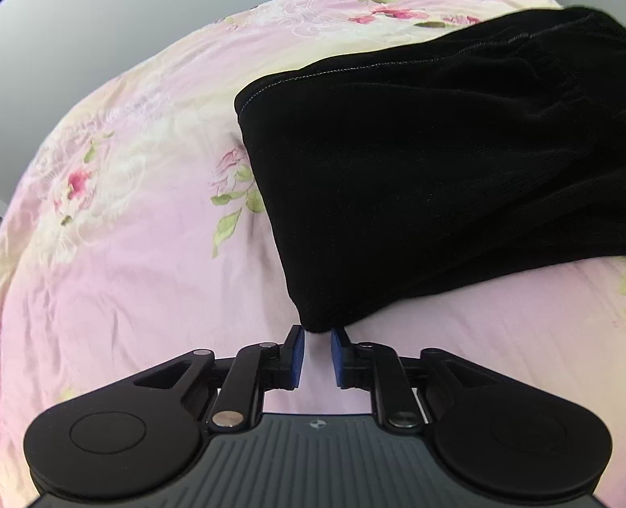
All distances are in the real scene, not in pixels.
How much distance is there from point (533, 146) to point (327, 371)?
0.20 metres

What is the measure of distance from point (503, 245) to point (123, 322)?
0.29 metres

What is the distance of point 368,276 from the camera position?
156mm

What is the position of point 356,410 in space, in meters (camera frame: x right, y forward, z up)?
(0.023, 0.143, -0.083)

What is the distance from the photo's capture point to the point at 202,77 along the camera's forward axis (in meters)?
0.37

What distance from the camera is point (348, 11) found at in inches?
14.34

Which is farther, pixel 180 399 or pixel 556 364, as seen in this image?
pixel 556 364

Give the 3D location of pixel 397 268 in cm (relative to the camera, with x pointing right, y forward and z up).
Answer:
(4.5, 15.6, -0.7)

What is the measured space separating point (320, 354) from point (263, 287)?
0.06m

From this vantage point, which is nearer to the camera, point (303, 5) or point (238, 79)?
point (238, 79)

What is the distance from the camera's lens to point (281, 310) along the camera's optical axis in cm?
18.3

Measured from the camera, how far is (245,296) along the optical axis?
195 mm

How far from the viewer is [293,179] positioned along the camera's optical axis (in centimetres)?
18.5

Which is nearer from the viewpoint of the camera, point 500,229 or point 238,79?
point 500,229

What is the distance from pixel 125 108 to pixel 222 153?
374mm

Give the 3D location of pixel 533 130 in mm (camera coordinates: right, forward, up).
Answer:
(157, 158, 89)

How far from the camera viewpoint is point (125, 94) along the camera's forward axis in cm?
48.6

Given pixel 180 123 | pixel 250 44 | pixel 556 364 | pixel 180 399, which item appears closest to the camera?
pixel 180 399

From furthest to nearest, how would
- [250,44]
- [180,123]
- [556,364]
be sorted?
[250,44], [180,123], [556,364]

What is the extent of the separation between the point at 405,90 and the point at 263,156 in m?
0.11

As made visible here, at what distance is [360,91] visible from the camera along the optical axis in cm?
19.0

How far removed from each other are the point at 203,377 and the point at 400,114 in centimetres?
19.0

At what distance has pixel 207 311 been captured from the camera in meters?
0.20
